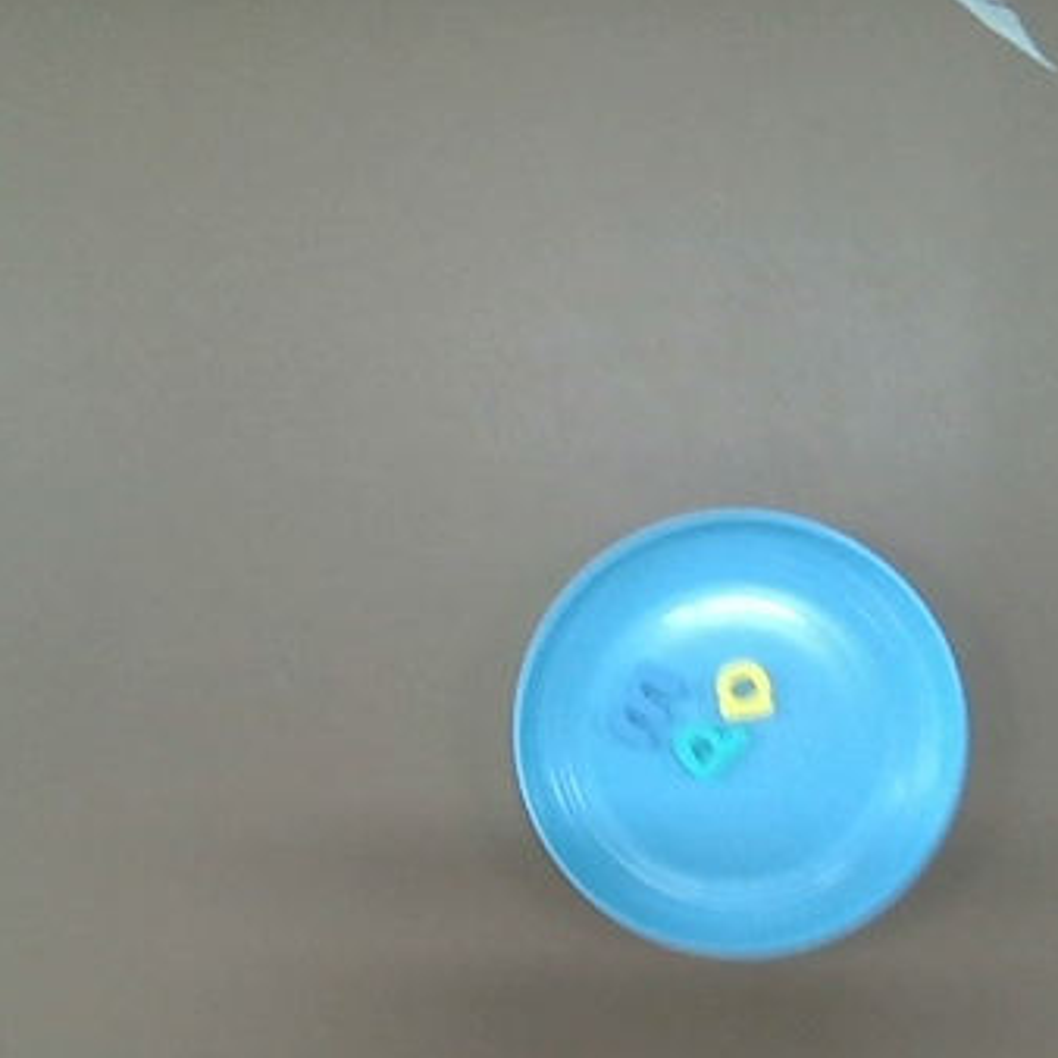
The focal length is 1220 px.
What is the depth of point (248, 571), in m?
0.575
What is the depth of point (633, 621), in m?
0.546
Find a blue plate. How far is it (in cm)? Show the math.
Position in the image: (743, 718)
Opposite edges: (514, 734), (965, 734)
Apparent size = 965 - 514 = 451 px
Actual size ≈ 19.6 cm
Depth = focal length · actual size / apparent size = 1220 · 19.6 / 451 = 53.0 cm
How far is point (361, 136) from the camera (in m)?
0.549
